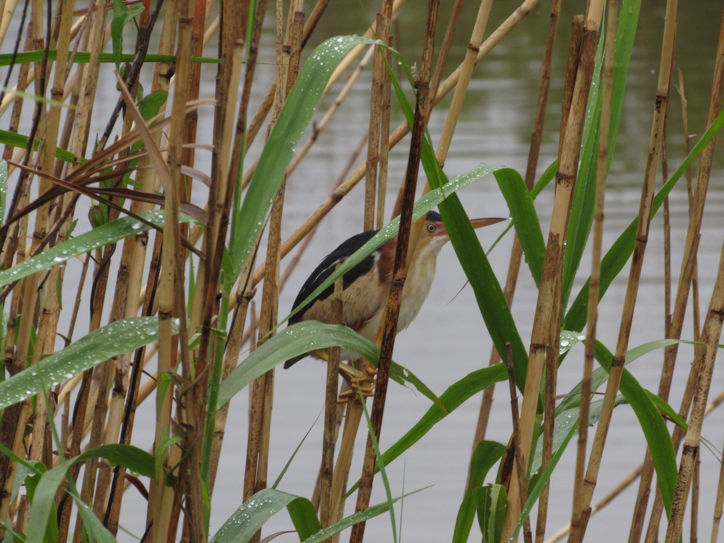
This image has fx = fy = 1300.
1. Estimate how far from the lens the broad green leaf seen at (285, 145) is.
40.1 inches
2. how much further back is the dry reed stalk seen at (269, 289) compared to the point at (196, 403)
10.5 inches
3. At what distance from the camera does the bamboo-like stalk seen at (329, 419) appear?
46.3 inches
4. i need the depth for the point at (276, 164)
39.9 inches
